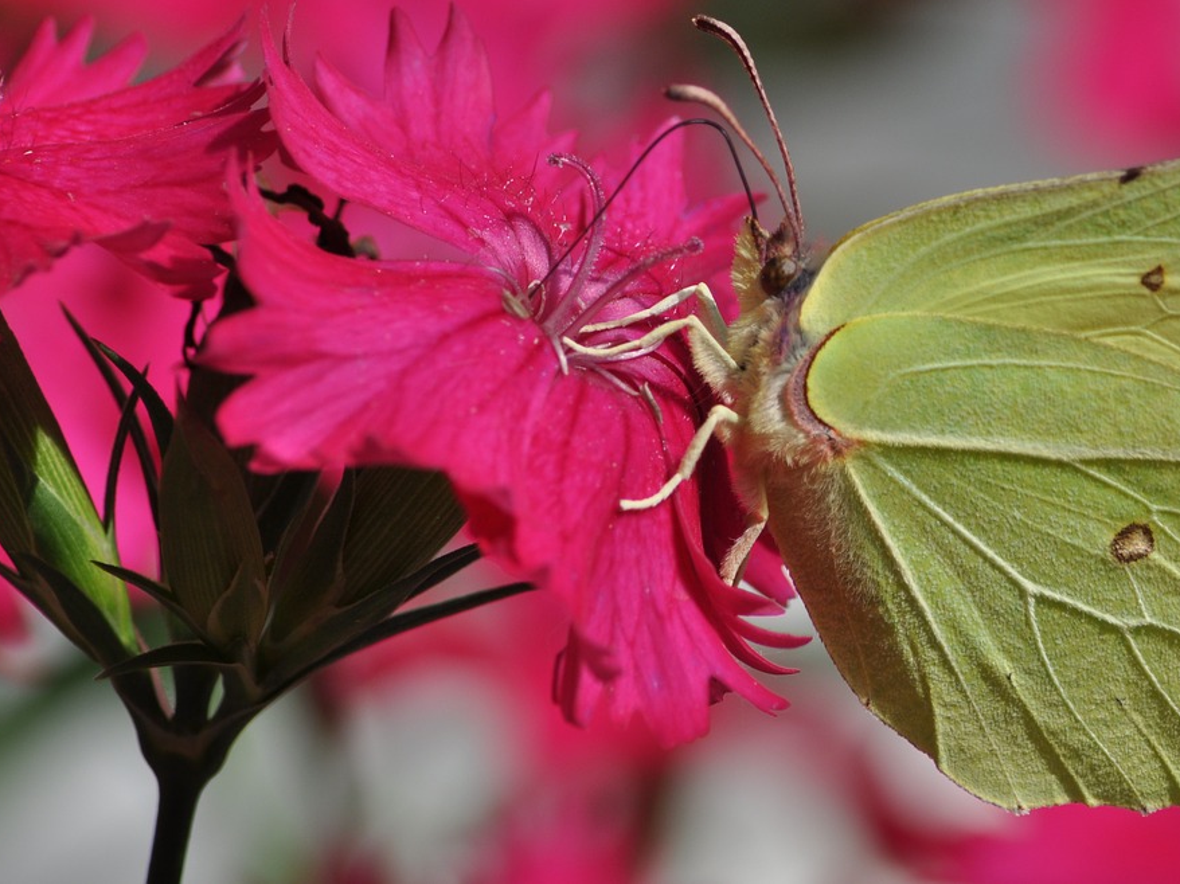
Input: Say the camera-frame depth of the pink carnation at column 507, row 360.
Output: 9.0 centimetres
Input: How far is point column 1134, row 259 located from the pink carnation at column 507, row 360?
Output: 3.2 centimetres
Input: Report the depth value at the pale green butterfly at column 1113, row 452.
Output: 11.2 centimetres
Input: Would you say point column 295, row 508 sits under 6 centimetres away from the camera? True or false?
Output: false
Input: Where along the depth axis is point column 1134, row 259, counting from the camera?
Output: 11.2 centimetres
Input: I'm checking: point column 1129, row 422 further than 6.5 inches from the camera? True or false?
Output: false
